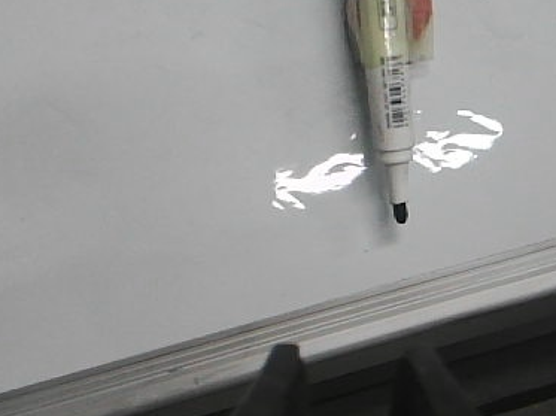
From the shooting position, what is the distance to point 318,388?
1.122 ft

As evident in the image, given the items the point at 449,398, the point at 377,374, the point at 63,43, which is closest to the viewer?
the point at 449,398

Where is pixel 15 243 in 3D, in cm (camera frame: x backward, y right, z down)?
(-26.1, -8.8, 1.2)

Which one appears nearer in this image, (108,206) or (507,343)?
(108,206)

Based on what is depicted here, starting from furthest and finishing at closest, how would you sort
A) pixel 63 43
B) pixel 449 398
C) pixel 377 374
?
pixel 377 374 > pixel 63 43 > pixel 449 398

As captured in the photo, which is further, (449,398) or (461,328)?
(461,328)

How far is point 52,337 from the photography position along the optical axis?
0.867ft

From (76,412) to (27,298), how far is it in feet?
0.137

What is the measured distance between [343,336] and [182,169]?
8.2 cm

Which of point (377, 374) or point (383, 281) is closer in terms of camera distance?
point (383, 281)

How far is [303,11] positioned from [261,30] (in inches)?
0.64

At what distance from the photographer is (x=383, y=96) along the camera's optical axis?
239 millimetres

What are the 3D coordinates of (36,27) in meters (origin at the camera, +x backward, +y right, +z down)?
(-0.252, -0.079, -0.060)

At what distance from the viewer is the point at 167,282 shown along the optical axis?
0.265m

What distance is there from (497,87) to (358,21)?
0.205ft

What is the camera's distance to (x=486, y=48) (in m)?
0.263

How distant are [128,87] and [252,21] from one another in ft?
0.158

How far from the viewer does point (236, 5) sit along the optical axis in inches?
10.07

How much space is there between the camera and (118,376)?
26.0 centimetres

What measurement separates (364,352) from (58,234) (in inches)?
4.48

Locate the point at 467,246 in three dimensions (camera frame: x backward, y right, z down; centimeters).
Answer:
(-27.0, 7.1, 1.5)

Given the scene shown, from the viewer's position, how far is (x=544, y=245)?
271 mm

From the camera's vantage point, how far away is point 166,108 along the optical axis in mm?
258
